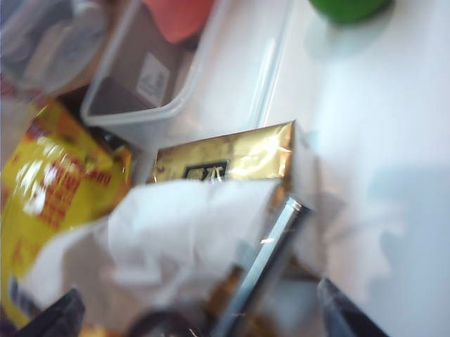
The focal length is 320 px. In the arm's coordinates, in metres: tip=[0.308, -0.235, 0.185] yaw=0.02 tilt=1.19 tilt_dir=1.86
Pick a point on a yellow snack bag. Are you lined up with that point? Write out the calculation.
Yellow snack bag: at (63, 182)
Going straight down, the gripper lands: below the image
Gap right in the image ≈ -0.161 m
Gap up in the image ≈ 0.106 m
Image right, in the arm's axes = (cos(yaw), sin(yaw)) = (cos(0.02), sin(0.02)) = (1.000, 0.020)
Image up, in the arm's axes = (-sin(yaw), cos(yaw)) = (-0.020, 1.000)
Move = gap right × image right + gap up × image up = -0.161 × (1.000, 0.020) + 0.106 × (-0.020, 1.000) = (-0.163, 0.103) m
Goal = tip + move = (0.308, -0.235) + (-0.163, 0.103) = (0.145, -0.132) m
Length of the move = √((-0.163)² + 0.103²) = 0.193 m
Lined up (within 0.02 m)? 0.193 ≥ 0.02, so no
